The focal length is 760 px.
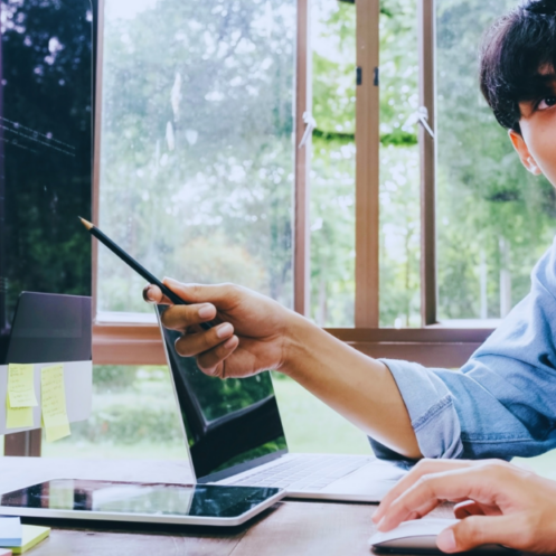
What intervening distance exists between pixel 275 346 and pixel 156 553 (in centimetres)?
54

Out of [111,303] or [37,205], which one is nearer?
[37,205]

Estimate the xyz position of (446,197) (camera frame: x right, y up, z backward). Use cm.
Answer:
(47, 22, -211)

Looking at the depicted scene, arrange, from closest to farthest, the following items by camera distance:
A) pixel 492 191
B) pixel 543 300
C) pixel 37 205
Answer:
pixel 37 205, pixel 543 300, pixel 492 191

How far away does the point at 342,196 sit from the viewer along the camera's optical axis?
7.53 ft

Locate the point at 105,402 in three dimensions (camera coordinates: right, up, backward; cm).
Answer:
(-55, -40, -249)

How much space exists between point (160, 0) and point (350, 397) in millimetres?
1419

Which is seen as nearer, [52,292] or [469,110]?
[52,292]

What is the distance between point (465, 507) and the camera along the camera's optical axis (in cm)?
75

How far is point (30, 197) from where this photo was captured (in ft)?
3.03

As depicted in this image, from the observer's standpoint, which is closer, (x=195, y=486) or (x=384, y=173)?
(x=195, y=486)

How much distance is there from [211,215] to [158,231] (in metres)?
0.15

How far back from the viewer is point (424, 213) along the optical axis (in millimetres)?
2082

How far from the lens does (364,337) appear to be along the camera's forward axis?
2031mm

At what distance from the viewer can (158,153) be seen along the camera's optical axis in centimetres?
214

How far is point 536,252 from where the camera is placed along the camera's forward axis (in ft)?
6.83

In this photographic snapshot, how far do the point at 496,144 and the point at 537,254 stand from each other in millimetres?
325

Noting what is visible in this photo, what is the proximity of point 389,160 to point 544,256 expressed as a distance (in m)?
0.87

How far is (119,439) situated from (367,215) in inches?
46.7

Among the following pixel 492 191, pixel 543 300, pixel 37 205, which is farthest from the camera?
pixel 492 191

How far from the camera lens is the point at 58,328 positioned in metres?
0.98

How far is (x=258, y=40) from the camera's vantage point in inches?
84.7

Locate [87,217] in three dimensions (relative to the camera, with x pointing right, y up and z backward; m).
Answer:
(-0.26, 0.08, -1.04)
